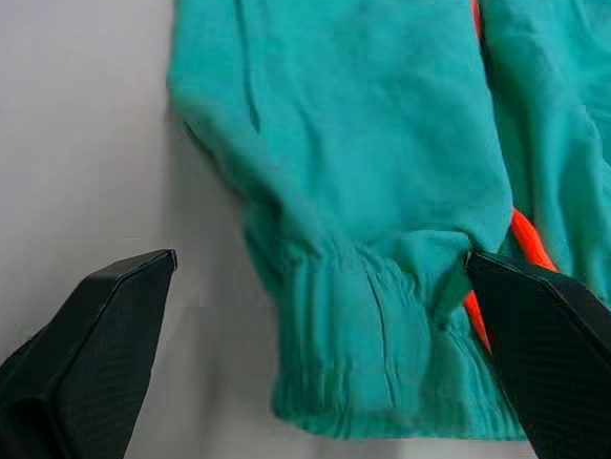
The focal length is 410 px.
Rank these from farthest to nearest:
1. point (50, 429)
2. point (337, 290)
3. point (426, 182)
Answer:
1. point (426, 182)
2. point (337, 290)
3. point (50, 429)

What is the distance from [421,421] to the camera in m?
0.089

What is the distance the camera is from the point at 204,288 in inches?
4.59

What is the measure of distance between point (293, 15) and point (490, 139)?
90mm

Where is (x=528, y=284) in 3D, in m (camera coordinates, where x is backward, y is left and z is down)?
(-0.076, -0.041, 0.010)

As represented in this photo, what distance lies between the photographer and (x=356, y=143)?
13.5cm

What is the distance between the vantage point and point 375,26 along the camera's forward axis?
0.528 ft

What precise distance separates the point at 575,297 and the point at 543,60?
4.77 inches

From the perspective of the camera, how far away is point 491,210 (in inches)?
4.52

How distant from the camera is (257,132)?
0.125 metres

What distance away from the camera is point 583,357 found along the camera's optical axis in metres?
0.064

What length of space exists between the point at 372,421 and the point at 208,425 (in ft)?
0.135

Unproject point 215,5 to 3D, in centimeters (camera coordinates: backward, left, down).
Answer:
(-16.0, 3.6, -8.9)

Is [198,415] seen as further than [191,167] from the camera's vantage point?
No

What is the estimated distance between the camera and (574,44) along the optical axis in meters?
0.206

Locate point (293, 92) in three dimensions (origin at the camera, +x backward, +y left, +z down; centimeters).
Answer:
(-14.2, 0.4, -4.8)

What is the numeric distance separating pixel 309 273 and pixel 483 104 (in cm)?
9.4

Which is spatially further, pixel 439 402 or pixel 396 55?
pixel 396 55

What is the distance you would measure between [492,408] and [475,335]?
17 millimetres

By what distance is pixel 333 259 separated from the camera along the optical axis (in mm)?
91

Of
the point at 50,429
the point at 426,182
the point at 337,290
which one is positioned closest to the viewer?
the point at 50,429

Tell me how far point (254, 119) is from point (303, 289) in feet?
0.225
